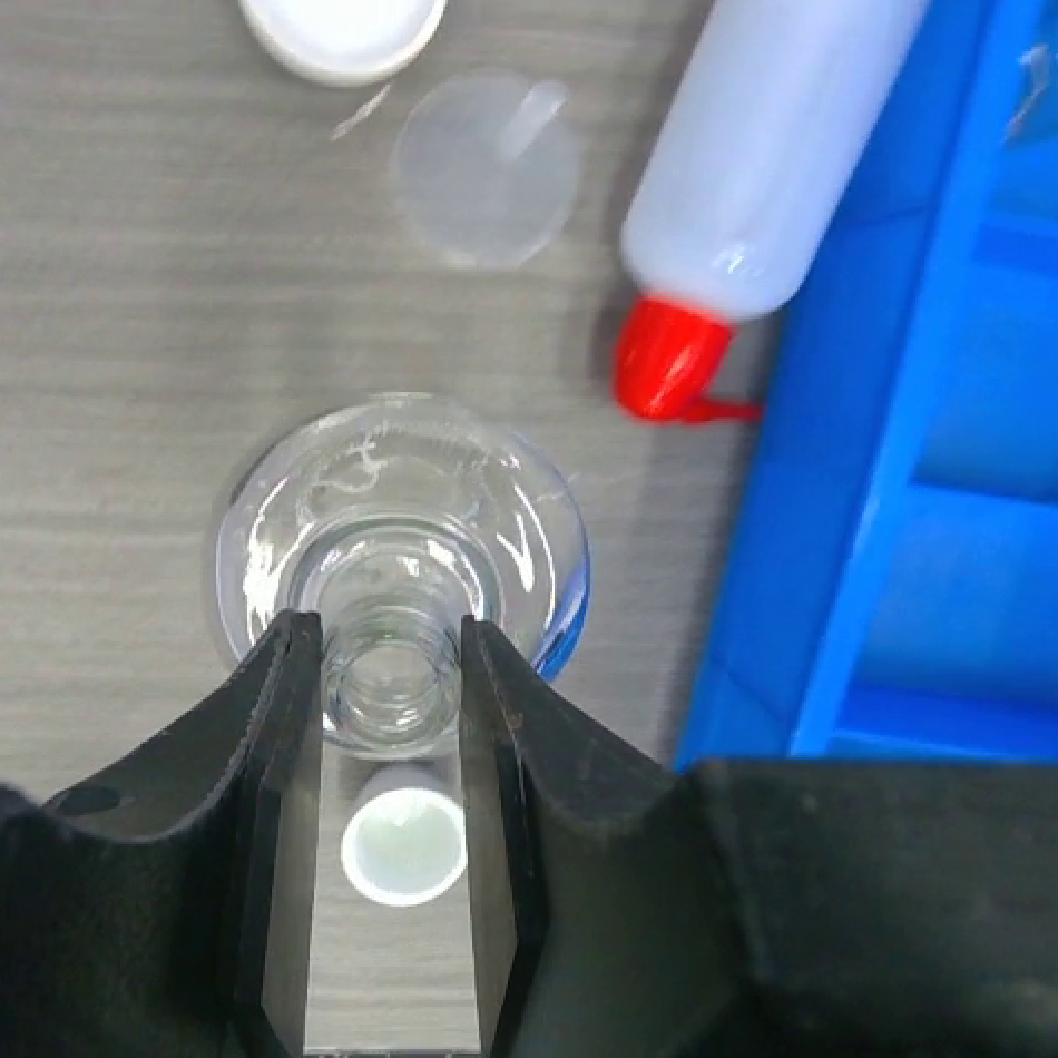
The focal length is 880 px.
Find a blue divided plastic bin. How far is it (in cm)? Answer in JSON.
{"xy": [921, 591], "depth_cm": 33.7}
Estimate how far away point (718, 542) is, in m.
0.333
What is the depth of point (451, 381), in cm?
31.4
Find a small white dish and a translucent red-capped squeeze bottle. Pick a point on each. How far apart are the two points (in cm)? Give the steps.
Small white dish: pixel (335, 34), depth ≈ 27.2 cm
Translucent red-capped squeeze bottle: pixel (791, 72), depth ≈ 25.0 cm
Offset across the image ≈ 13.6 cm
Depth offset = 27.2 − 25.0 = 2.2 cm
Total distance = √(offset across the image² + depth offset²) = √(13.6² + 2.2²) = 13.8 cm
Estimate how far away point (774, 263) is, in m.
0.263
